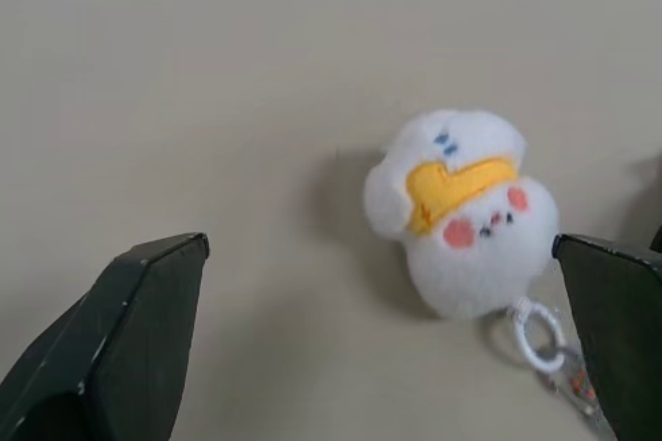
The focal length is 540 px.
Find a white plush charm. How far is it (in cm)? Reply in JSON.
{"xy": [476, 224], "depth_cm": 15.7}
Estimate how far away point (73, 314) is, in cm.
6.7
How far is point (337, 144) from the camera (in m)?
0.211
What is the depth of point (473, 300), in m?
0.164
